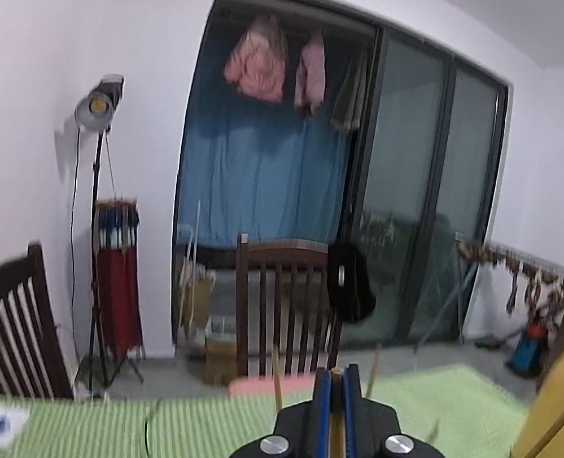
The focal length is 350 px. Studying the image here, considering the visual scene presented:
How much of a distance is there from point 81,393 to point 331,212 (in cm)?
257.5

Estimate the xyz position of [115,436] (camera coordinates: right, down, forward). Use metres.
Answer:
(-0.302, 0.332, 0.466)

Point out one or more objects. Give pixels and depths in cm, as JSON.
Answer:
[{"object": "green cloth", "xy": [84, 452], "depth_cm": 41.0}, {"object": "tall yellow canister", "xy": [560, 449], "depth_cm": 35.5}]

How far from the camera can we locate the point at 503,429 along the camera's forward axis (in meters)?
0.533

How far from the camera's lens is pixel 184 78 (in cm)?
167.5

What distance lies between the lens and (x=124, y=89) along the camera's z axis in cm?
150.8

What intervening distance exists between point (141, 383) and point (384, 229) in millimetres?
1859

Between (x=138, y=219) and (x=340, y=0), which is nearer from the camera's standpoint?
(x=138, y=219)

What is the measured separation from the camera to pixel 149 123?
1622 mm

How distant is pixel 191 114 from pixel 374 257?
195.4 centimetres

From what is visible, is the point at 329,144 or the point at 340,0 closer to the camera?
the point at 340,0

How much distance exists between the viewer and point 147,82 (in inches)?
61.85

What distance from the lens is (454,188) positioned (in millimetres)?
2390

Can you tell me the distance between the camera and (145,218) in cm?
170.6

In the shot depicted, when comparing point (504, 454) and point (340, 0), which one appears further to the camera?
point (340, 0)

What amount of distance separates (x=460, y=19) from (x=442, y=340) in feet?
8.736

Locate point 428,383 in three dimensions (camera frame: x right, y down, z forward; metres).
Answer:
(0.350, 0.369, 0.723)

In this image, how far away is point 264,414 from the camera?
587mm
